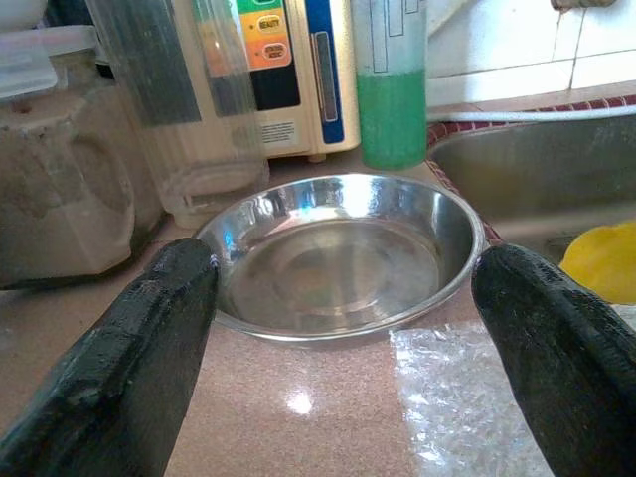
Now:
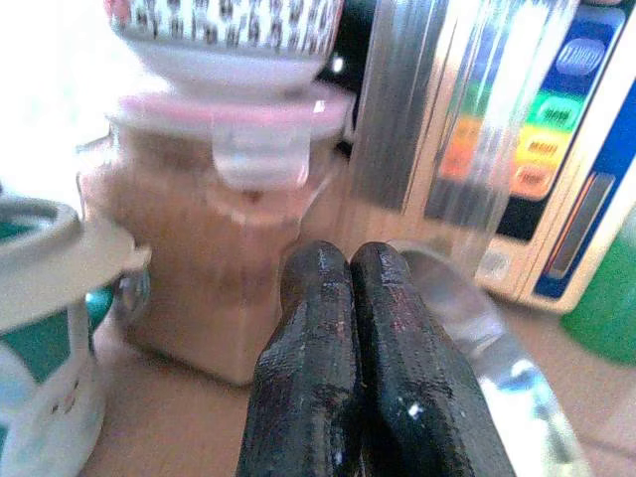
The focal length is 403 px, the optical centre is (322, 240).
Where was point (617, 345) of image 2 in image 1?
[395, 155]
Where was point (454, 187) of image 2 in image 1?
[226, 83]
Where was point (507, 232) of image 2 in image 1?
[280, 101]
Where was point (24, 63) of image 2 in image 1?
out of view
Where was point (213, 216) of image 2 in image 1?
out of view
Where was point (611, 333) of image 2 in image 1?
[388, 148]
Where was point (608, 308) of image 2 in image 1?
[377, 130]
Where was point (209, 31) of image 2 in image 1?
out of view
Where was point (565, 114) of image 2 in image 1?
out of view
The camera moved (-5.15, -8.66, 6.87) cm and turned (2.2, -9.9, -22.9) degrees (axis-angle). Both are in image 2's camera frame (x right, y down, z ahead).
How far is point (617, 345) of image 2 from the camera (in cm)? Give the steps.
In image 1: (395, 155)
Lens distortion: small
With the camera's turn undone = (395, 155) rotated by (-2.2, 9.9, 22.9) degrees = (494, 217)
Shift in y = 217 - 345 = -128 px
Pixels from centre = 217 - 240 = -23 px
Depth = (focal length · move down - pixels from centre · move ahead) / shift = (403 · (-8.66) - (-23) · 6.87) / (-128) = (-3489.98 - (-158.01)) / (-128) = -3331.97 / (-128) = 26.0 cm
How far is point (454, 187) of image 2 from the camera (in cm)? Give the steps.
In image 1: (226, 83)
Lens distortion: small
With the camera's turn undone = (226, 83) rotated by (-2.2, 9.9, 22.9) degrees = (360, 91)
Shift in y = 91 - 187 = -96 px
Pixels from centre = 91 - 240 = -149 px
Depth = (focal length · move down - pixels from centre · move ahead) / shift = (403 · (-8.66) - (-149) · 6.87) / (-96) = (-3489.98 - (-1023.63)) / (-96) = -2466.35 / (-96) = 25.7 cm
